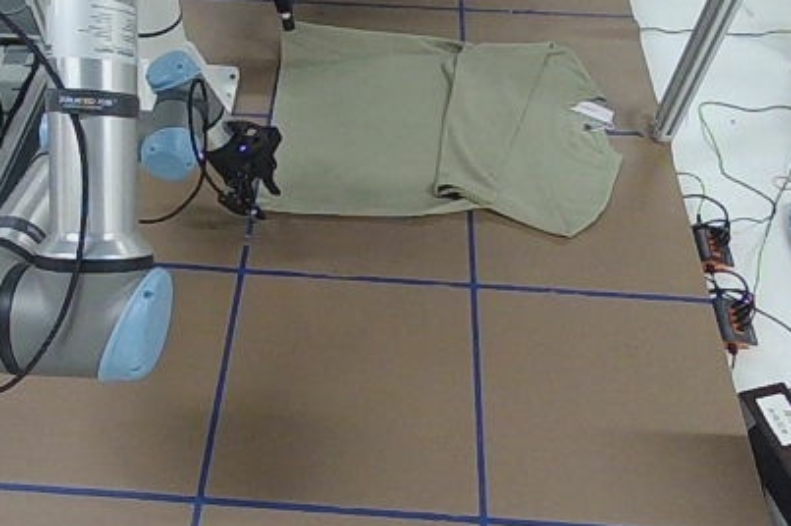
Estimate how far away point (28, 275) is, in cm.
71.6
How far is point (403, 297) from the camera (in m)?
1.220
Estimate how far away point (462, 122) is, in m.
1.456
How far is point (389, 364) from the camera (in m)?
1.148
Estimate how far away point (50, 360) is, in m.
0.709
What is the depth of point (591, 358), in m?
1.156
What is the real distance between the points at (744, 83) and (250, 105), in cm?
116.4
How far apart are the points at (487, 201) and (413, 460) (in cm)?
51.7
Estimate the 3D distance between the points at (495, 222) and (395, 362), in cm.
34.8
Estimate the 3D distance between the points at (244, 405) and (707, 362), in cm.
73.4
